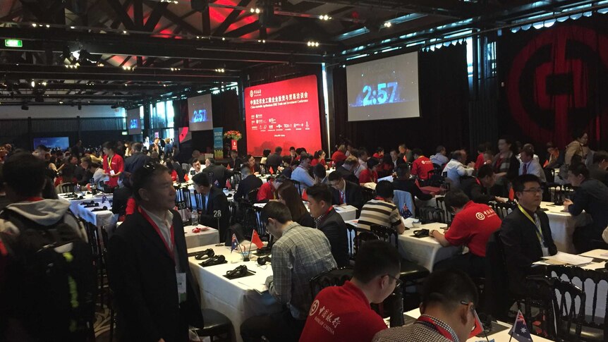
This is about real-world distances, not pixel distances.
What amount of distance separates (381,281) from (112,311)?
2.64 metres

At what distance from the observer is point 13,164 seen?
2033 millimetres

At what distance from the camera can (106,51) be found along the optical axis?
36.8ft

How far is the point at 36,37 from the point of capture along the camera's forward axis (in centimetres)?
1019

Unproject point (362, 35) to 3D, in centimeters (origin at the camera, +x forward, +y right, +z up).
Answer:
(1365, 157, 360)

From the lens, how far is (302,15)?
928 cm

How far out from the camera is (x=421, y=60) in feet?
38.8

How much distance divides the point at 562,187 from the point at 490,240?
459 centimetres

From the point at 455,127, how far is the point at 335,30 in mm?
4753

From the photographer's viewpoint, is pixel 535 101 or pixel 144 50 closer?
pixel 535 101

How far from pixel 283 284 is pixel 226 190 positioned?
6.61m

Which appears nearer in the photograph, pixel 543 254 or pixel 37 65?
pixel 543 254

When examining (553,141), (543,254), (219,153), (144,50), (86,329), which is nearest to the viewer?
(86,329)

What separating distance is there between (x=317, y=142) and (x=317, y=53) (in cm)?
269

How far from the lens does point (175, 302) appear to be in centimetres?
236

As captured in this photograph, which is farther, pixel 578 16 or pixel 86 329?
pixel 578 16

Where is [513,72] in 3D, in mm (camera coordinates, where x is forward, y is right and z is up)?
(10211, 4158, 1949)

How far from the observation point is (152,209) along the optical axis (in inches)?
93.7

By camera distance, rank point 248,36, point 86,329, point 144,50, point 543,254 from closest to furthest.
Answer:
point 86,329
point 543,254
point 144,50
point 248,36

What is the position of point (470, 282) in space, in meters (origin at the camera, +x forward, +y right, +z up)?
(1.91, 0.62, -0.41)

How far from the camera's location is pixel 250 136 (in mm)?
18906

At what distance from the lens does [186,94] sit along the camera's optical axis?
2478cm

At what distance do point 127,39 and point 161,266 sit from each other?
386 inches
